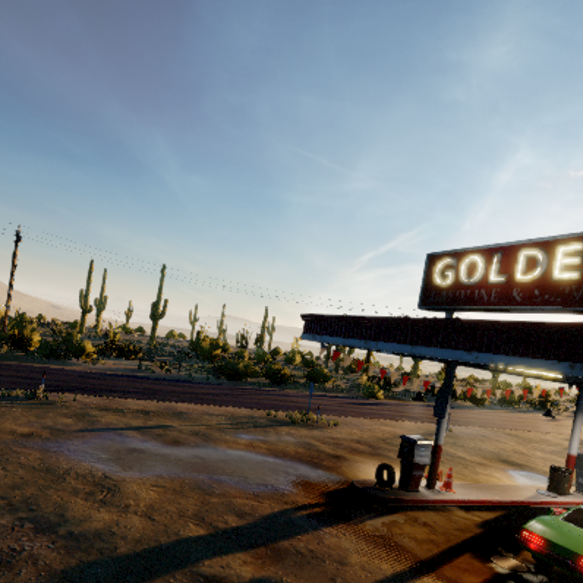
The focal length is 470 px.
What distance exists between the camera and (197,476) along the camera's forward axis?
1150 centimetres

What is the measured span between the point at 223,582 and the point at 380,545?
401cm

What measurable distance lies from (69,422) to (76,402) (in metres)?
3.31

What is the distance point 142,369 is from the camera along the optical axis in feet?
103

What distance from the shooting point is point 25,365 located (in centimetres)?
2497

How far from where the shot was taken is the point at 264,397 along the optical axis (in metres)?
27.3

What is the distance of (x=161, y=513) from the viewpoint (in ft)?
28.9

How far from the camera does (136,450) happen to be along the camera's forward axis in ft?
42.1

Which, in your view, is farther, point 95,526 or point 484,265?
point 484,265

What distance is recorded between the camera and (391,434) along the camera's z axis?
22437 millimetres

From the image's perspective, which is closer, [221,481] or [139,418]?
[221,481]

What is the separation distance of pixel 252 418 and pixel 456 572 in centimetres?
1275

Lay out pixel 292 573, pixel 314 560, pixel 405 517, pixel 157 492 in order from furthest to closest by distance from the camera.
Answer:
pixel 405 517 > pixel 157 492 > pixel 314 560 > pixel 292 573

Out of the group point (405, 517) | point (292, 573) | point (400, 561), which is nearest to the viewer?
point (292, 573)

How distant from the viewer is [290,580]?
23.4 feet

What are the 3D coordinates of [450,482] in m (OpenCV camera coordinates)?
(4.73, 5.84, 14.01)

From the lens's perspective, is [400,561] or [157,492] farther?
[157,492]

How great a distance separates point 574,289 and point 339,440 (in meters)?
11.6

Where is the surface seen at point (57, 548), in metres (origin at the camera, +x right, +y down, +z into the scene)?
(-3.74, 4.13, 6.69)

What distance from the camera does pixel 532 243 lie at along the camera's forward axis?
11.0m

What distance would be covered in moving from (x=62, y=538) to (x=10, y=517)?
1.22 meters

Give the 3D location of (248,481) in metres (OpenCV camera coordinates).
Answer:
(-1.17, 5.13, 11.93)

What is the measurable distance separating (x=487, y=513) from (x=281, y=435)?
7672 mm
